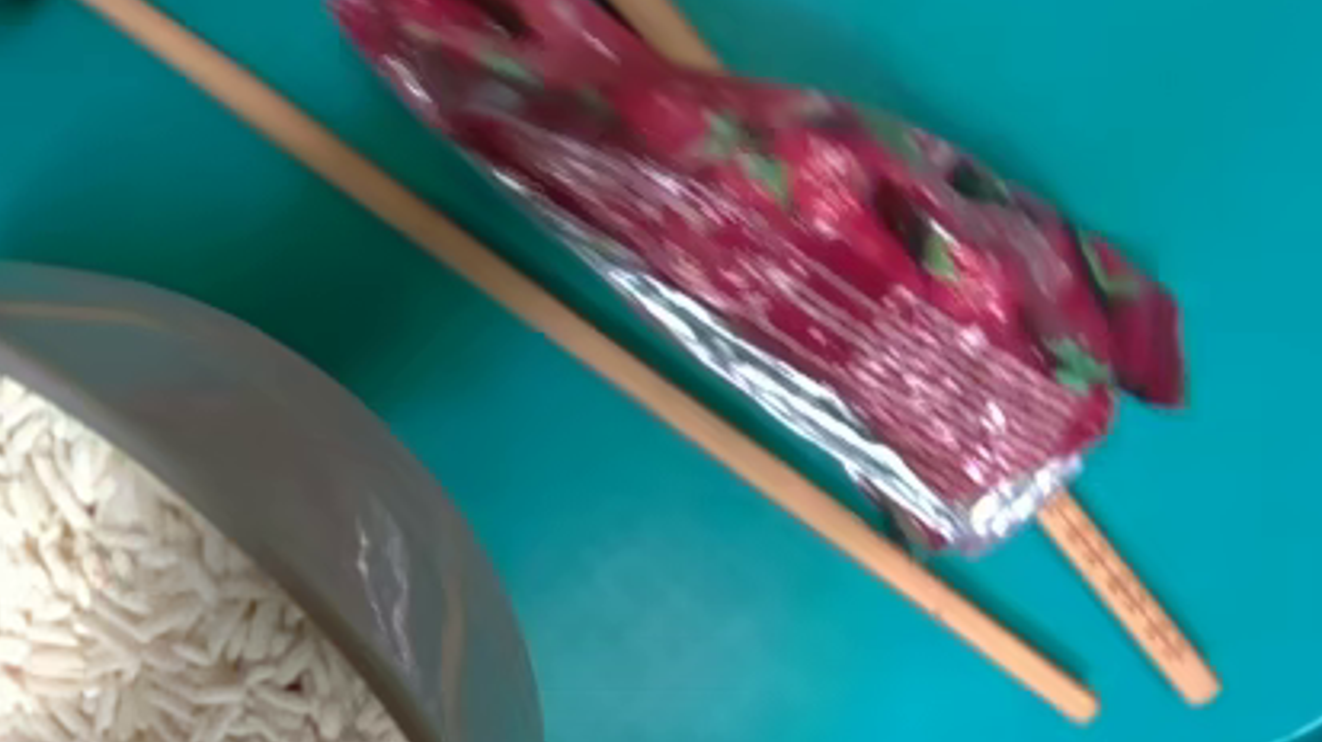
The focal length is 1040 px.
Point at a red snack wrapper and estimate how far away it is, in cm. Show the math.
Location: (881, 289)
Endpoints: (653, 321), (837, 100)
Size in pixels = sqrt((837 - 653)^2 + (321 - 100)^2) = 288 px
True size ≈ 4.1 cm
Depth = focal length * true size / size in pixels = 1040 * 4.1 / 288 = 14.8 cm
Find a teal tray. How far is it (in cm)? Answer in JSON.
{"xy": [1265, 87], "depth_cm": 15.8}
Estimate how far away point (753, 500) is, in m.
0.19
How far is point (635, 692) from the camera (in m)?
0.21
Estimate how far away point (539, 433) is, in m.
0.19
